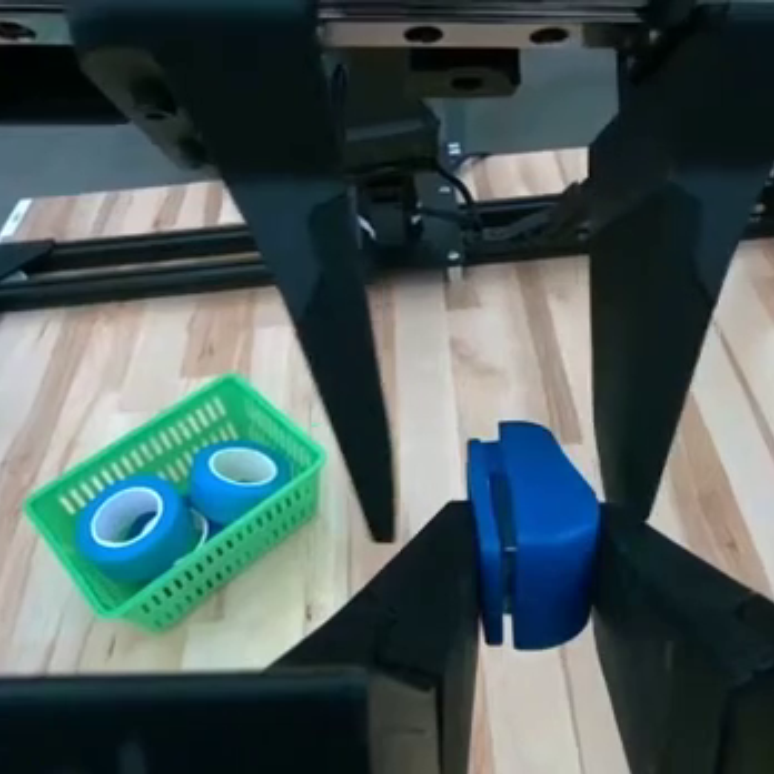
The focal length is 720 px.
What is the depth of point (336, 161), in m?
0.097
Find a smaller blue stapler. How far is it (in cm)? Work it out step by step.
Location: (528, 534)
Opposite edges: (474, 536), (597, 536)
Apparent size = 597 - 474 = 123 px
Actual size ≈ 1.6 cm
Depth = focal length · actual size / apparent size = 720 · 1.6 / 123 = 9.4 cm
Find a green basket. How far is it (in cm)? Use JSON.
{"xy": [172, 517], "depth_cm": 42.7}
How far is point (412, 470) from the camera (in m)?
0.503
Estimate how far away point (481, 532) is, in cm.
9.3
